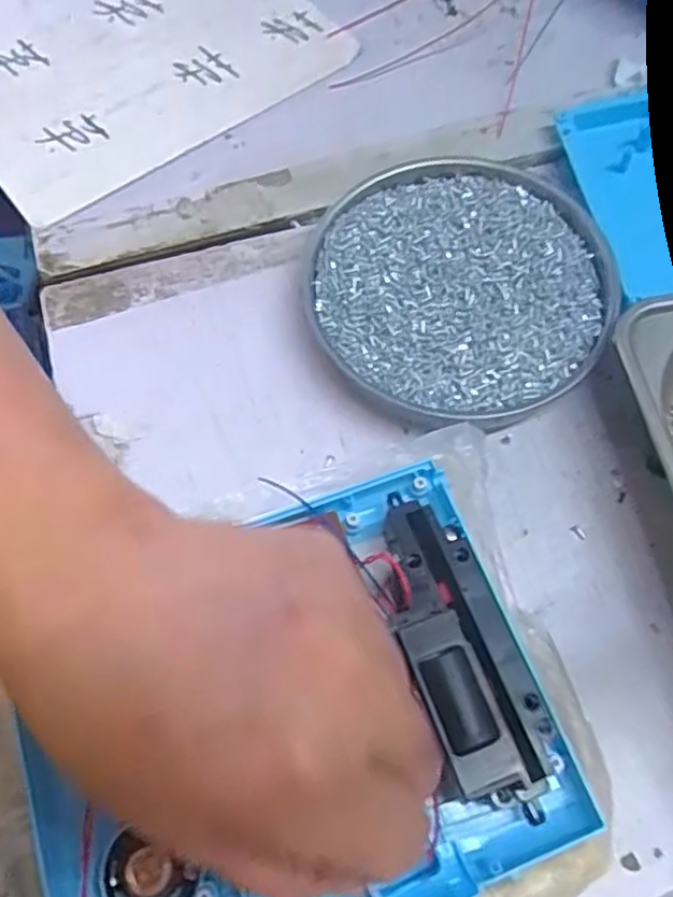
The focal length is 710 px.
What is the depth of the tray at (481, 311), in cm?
32.9
